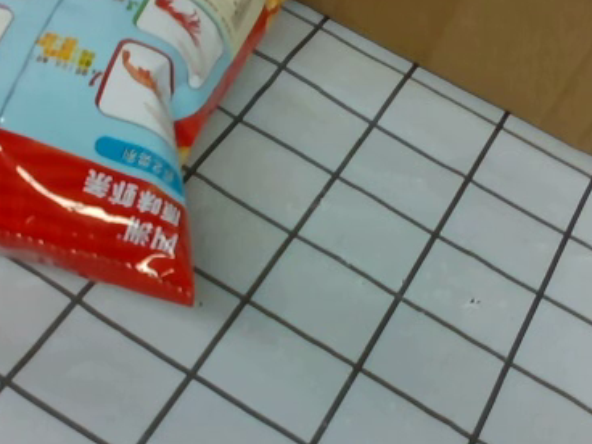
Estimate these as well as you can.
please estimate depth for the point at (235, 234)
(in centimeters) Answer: It's roughly 37.4 centimeters from the lens.
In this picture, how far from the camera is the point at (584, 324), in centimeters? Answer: The depth is 39.5 centimeters.
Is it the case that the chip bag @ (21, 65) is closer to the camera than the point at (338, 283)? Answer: Yes.
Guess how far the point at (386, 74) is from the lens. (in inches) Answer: Maybe 18.0 inches.
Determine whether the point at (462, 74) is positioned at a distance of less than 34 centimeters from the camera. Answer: No.
